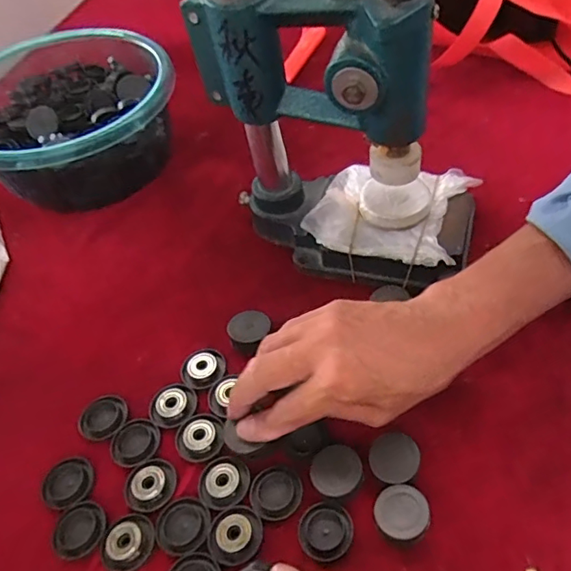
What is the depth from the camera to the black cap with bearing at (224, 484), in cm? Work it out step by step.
Opposite edges: (223, 457), (223, 509)
Real size parallel to the image plane ≈ 3.4 cm
Size in the image = 509 - 457 = 52 px
Focal length ≈ 510 px
Distance = focal length × real size / size in the image = 510 × 3.4 / 52 = 33.3 cm
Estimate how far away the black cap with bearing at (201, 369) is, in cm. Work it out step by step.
Opposite edges: (181, 369), (226, 369)
Real size parallel to the image plane ≈ 3.3 cm
Size in the image = 226 - 181 = 45 px
Distance = focal length × real size / size in the image = 510 × 3.3 / 45 = 37.4 cm
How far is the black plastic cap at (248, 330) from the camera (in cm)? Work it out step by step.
Opposite edges: (263, 312), (235, 349)
Real size parallel to the image plane ≈ 3.6 cm
Size in the image = √((263 - 235)² + (349 - 312)²) = 46 px
Distance = focal length × real size / size in the image = 510 × 3.6 / 46 = 39.9 cm
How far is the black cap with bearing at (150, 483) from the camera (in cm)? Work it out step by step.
Opposite edges: (151, 460), (150, 513)
Real size parallel to the image plane ≈ 3.5 cm
Size in the image = √((151 - 150)² + (513 - 460)²) = 53 px
Distance = focal length × real size / size in the image = 510 × 3.5 / 53 = 33.7 cm
